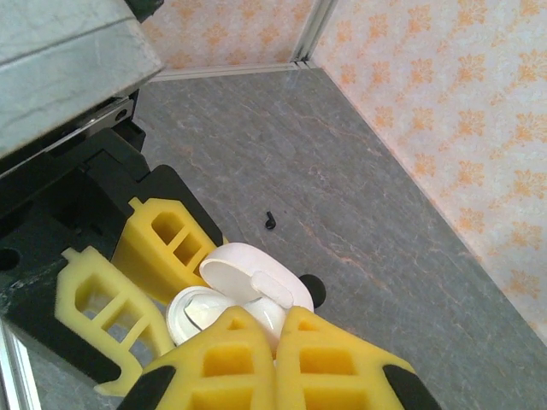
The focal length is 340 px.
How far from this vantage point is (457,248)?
0.653 meters

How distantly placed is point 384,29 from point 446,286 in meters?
0.530

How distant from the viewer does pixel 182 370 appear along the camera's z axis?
0.062m

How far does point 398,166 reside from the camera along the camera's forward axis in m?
0.730

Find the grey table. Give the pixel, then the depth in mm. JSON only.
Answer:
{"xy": [359, 196], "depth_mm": 637}

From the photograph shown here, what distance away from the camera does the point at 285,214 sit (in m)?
0.555

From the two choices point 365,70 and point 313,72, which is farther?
point 313,72

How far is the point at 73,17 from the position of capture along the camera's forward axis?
0.051m

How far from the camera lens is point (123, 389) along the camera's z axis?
0.312 feet

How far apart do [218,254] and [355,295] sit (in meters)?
0.444

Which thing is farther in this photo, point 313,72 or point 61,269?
point 313,72

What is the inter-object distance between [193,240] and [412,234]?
584 millimetres

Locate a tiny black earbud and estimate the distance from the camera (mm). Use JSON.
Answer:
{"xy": [270, 220], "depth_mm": 531}

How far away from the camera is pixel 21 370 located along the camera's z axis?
1.104 feet

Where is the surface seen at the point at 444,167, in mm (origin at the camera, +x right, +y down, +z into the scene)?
(338, -70, 672)

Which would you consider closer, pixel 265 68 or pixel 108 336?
pixel 108 336

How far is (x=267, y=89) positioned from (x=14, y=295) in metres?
0.695

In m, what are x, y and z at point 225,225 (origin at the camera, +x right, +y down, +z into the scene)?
(-0.078, 0.035, 0.506)

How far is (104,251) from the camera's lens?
0.130m
